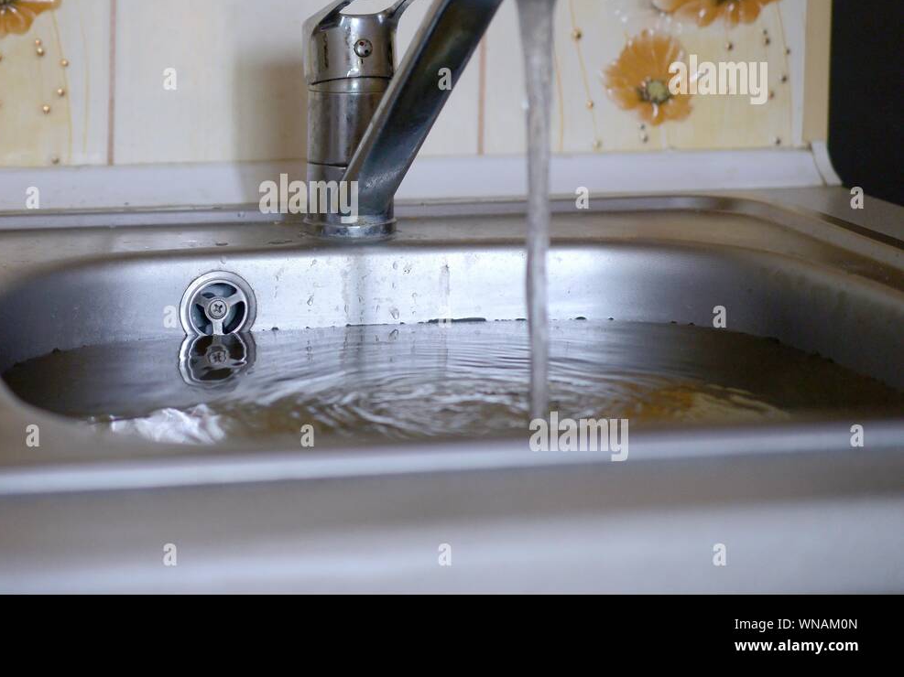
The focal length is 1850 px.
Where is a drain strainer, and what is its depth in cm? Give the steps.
Pixel: (217, 306)
Edges: (180, 315), (254, 295)
Span in pixels = √((254 − 180)² + (315 − 295)²) = 77 px
True span ≈ 4.3 cm
Depth = focal length × true span ÷ span in pixels = 1850 × 4.3 ÷ 77 = 103.3 cm
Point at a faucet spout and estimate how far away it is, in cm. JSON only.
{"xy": [442, 68], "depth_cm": 91.7}
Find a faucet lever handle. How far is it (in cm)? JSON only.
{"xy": [354, 37], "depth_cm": 104.4}
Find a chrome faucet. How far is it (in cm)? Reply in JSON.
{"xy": [411, 93], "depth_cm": 94.5}
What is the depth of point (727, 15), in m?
1.25
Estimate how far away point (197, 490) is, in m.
0.71
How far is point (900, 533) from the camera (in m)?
0.70
